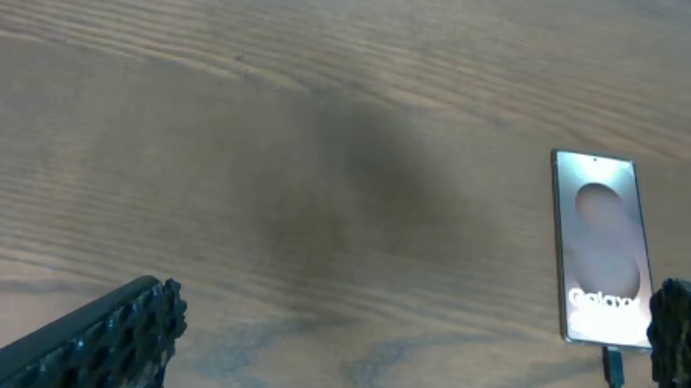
Prompt: How long is the phone physically, in inches?
Response: 6.2 in.

